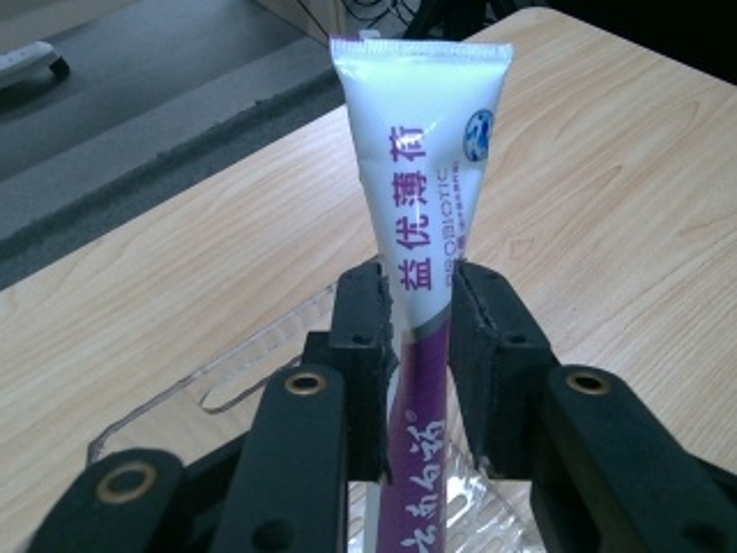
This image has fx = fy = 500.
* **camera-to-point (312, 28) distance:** 161 cm.
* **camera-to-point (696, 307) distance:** 26 cm.
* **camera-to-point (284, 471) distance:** 5 cm.
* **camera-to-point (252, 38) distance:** 165 cm.
